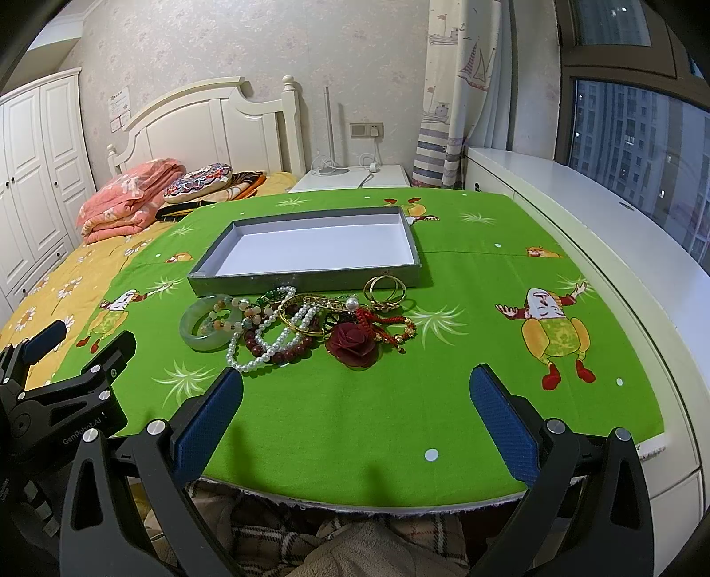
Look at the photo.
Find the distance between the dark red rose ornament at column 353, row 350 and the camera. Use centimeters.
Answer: Somewhere near 23.3 centimeters.
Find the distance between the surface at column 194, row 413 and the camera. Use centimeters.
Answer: Somewhere near 7.2 centimeters.
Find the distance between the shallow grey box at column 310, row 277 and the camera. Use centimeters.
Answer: Somewhere near 30.6 centimeters.
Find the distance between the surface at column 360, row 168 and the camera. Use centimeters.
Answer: Somewhere near 132.4 centimeters.
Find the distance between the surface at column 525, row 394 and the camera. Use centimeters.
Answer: Somewhere near 19.6 centimeters.
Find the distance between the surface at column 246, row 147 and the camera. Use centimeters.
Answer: Somewhere near 130.7 centimeters.
